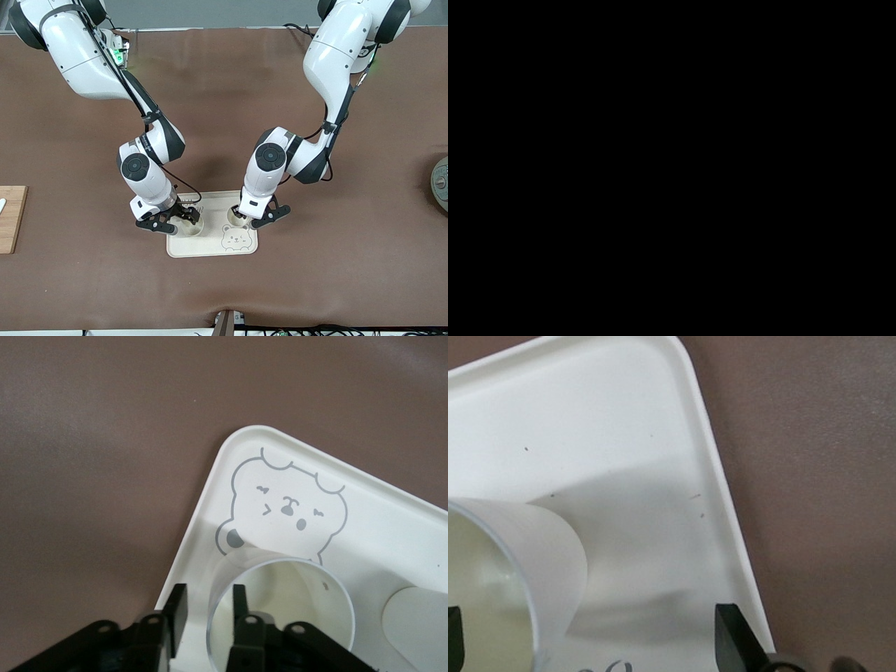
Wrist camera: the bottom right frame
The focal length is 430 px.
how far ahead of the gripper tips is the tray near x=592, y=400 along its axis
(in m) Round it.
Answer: About 0.04 m
